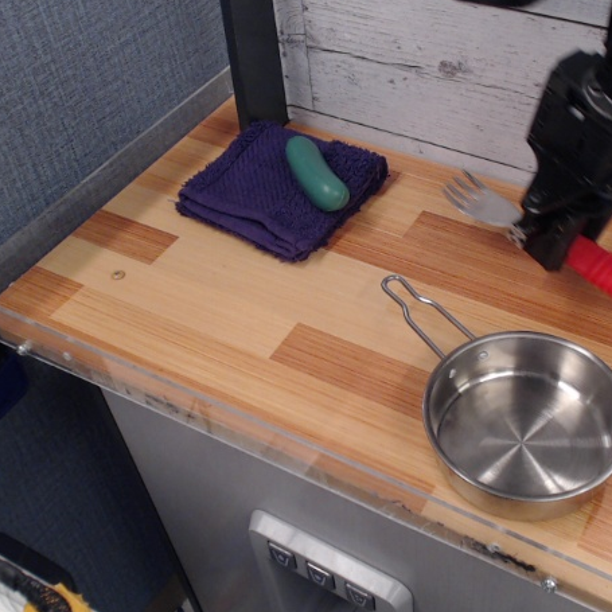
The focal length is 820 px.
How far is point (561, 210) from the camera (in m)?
0.413
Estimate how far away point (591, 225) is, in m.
0.460
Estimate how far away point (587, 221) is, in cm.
46.1
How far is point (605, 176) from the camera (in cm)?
41.0
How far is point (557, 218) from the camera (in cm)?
41.8
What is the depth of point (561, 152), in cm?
41.2
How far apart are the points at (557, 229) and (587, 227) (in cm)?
4.8
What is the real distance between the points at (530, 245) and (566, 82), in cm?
10.1
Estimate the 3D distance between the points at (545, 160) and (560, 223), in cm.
3.3
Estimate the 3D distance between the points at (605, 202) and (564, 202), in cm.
4.2
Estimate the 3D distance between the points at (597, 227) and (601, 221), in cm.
0.6
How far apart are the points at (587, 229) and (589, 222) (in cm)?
0.5
